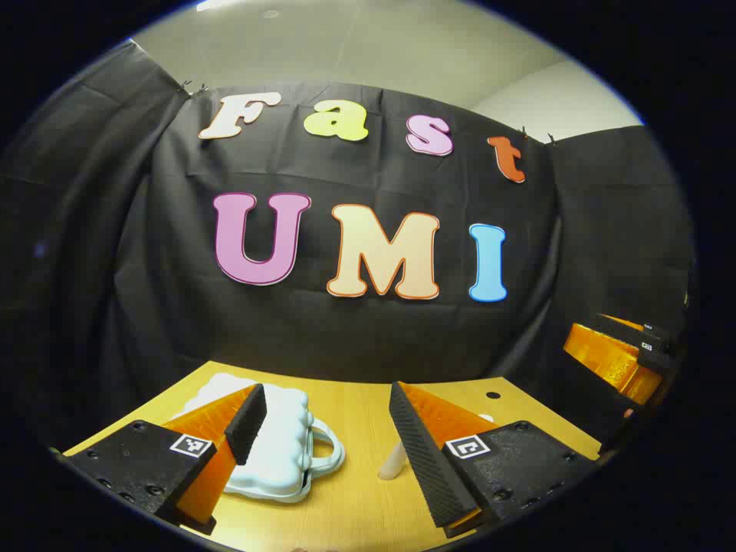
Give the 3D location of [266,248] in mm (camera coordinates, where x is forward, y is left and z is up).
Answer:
(657, 289, 91)

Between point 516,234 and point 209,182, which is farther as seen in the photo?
point 516,234

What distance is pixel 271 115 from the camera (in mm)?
676

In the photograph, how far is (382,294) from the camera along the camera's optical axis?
712 millimetres

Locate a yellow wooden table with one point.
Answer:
[355, 506]

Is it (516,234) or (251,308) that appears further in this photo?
(516,234)

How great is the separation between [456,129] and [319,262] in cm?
81.9

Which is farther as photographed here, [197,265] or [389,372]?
[389,372]

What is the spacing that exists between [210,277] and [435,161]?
86.3cm

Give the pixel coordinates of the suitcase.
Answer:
[282,444]

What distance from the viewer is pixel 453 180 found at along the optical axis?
756mm

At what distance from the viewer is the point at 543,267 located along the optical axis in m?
0.787

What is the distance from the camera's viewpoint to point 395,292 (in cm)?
71.7

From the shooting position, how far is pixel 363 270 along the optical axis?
70.2cm

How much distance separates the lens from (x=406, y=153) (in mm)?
737

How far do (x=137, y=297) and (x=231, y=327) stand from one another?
1.332ft

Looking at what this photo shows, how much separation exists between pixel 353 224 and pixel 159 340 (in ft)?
2.675

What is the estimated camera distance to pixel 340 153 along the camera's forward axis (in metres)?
0.702

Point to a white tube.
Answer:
[395, 461]

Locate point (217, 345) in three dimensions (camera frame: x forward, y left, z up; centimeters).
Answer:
(66.8, 49.0, -26.2)
